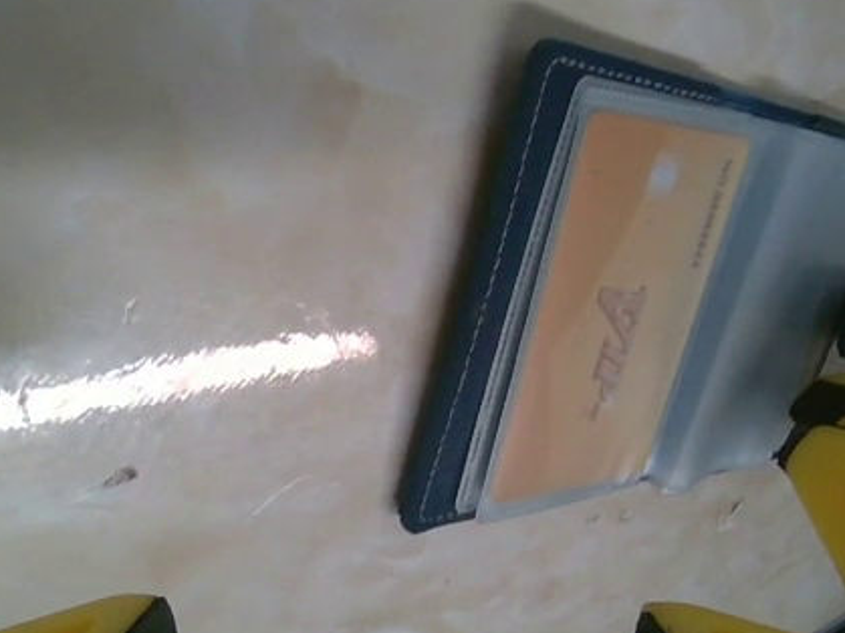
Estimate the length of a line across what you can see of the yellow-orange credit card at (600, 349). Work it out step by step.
True size ≈ 8.7 cm
Endpoints: (558, 491), (669, 124)
Size in the image = √((669 − 558)² + (491 − 124)²) = 383 px
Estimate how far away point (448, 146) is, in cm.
14.5
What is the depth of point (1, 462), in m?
0.122
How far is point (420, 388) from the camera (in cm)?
16.6
